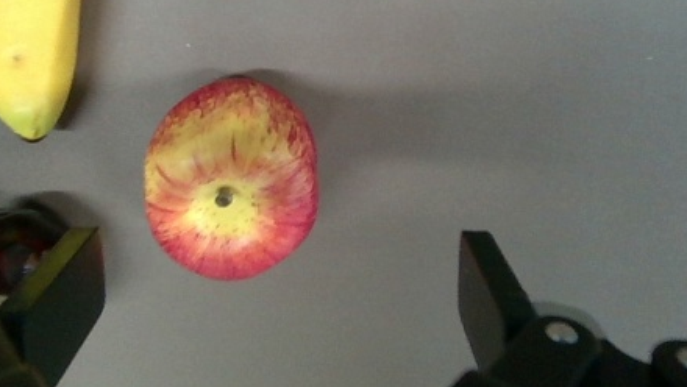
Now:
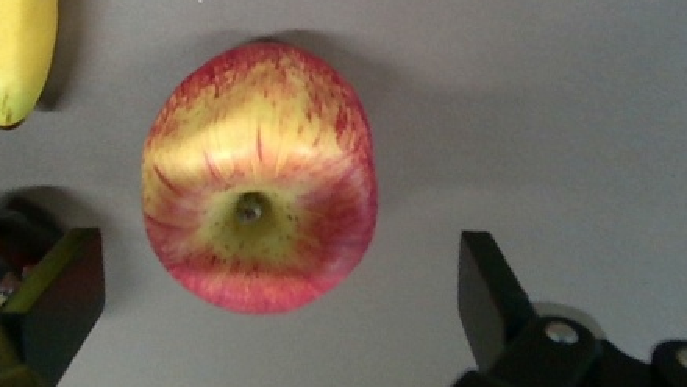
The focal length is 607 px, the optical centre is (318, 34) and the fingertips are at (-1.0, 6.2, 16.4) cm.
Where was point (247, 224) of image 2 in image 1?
[222, 209]
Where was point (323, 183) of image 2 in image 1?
[278, 179]
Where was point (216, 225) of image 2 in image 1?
[200, 210]
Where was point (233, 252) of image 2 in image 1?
[211, 230]
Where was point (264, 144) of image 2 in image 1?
[237, 150]
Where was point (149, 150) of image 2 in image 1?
[151, 155]
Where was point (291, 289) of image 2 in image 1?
[253, 258]
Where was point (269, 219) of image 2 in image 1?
[238, 206]
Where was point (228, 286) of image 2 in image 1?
[207, 256]
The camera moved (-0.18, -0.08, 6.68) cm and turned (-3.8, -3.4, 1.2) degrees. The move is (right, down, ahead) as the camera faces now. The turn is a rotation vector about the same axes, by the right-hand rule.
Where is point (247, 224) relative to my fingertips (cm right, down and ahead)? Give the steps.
Match in image 1: (222, 209)
Lens distortion: small
Without the rotation = (222, 209) rotated by (3.8, 3.4, -1.2) degrees = (263, 167)
Parallax in y = 167 - 224 = -57 px
Pixels from centre = 167 - 34 = 133 px
Depth = (focal length * move down - pixels from centre * move ahead) / parallax = (607 * (-0.08) - 133 * 6.68) / (-57) = (-48.56 - 888.44) / (-57) = -937 / (-57) = 16.4 cm
Right of the camera = (x - centre x) * depth / focal length = (247 - 318) * 16.4 / 607 = -1.9 cm
Down from the camera = (y - centre y) * depth / focal length = (224 - 34) * 16.4 / 607 = 5.1 cm
From the fingertips = (right, down, depth) - fingertips = (-1.9, 5.1, 16.4) - (-1.0, 6.2, 16.4) = (-0.9, -1.1, 0.0) cm
Between the fingers? maybe
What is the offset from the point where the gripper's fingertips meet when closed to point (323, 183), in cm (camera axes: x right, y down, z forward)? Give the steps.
Match in image 1: (278, 179)
Lens distortion: small
Without the rotation = (278, 179) rotated by (3.8, 3.4, -1.2) degrees = (317, 137)
Parallax in y = 137 - 183 = -46 px
Pixels from centre = 137 - 34 = 103 px
Depth = (focal length * move down - pixels from centre * move ahead) / parallax = (607 * (-0.08) - 103 * 6.68) / (-46) = (-48.56 - 688.04) / (-46) = -736.6 / (-46) = 16.0 cm
Right of the camera = (x - centre x) * depth / focal length = (323 - 318) * 16.0 / 607 = 0.1 cm
Down from the camera = (y - centre y) * depth / focal length = (183 - 34) * 16.0 / 607 = 3.9 cm
From the fingertips = (right, down, depth) - fingertips = (0.1, 3.9, 16.0) - (-1.0, 6.2, 16.4) = (1.1, -2.3, -0.4) cm
Between the fingers? no
